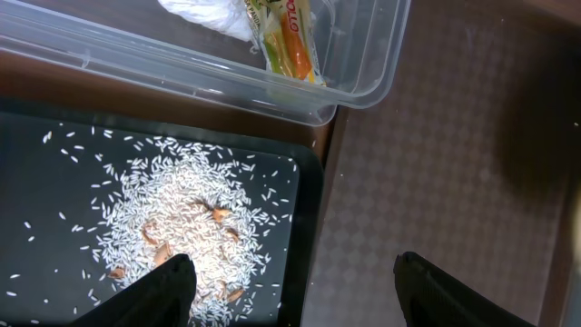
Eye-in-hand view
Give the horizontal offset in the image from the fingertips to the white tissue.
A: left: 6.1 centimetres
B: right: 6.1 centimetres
A

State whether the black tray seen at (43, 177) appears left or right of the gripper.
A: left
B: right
A

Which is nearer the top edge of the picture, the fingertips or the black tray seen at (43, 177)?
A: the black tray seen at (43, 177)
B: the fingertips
A

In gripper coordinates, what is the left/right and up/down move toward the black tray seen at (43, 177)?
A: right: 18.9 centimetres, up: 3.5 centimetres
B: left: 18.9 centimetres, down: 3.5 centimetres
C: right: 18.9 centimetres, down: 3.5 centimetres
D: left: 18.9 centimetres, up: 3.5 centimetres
B

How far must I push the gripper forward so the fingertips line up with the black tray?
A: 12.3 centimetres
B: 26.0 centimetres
A

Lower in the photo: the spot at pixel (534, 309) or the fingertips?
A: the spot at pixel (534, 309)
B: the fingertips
A

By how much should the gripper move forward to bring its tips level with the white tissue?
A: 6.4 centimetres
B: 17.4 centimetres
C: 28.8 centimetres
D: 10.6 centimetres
B

